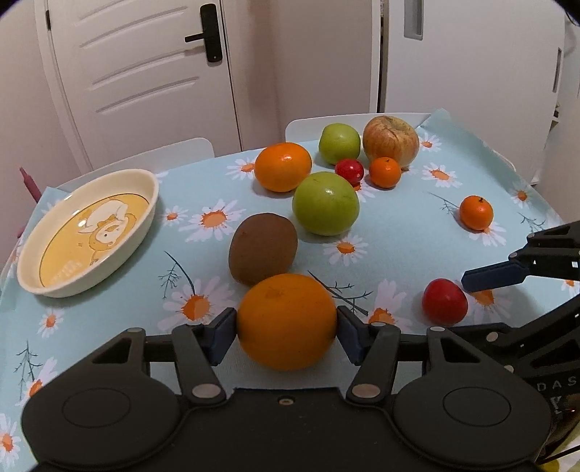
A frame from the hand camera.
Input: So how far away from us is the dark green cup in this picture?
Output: I can't answer that: there isn't a dark green cup in the photo.
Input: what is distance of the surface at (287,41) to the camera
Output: 713mm.
